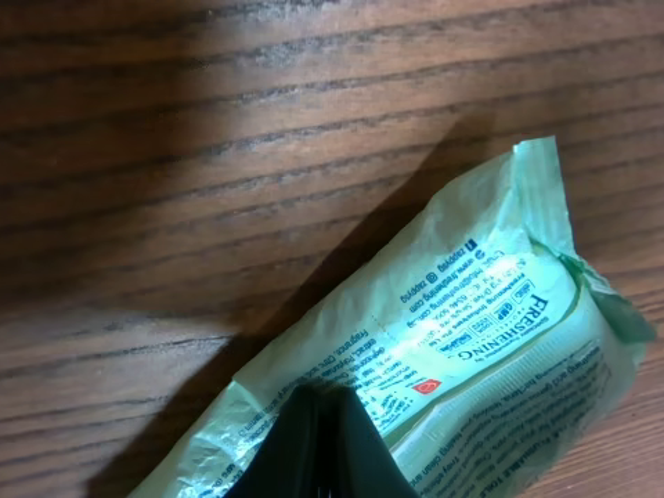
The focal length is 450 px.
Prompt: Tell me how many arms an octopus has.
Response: An octopus has eight arms.

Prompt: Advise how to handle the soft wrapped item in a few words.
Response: Grip gently, avoid tearing it.

Prompt: How far back from the lens is the surface at (627,363) (millimetres)? Tell me briefly.
Response: Somewhere near 101 mm.

Prompt: Has the green packet at (475,345) got more than 200 mm of space between it and the camera? Return a boolean.
Response: false

Prompt: I'd like to know the distance between the surface at (251,29) and the surface at (186,68). [millimetres] Tell me briefly.
Response: They're about 12 mm apart.

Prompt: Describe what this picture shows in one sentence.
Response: A pale green plastic packet with printed text lies on a brown wood-grain surface, with a dark gripper tip at the bottom edge.

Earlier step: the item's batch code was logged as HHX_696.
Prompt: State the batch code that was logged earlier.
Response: The batch code logged earlier was HHX_696.

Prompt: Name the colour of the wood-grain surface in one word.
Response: Brown

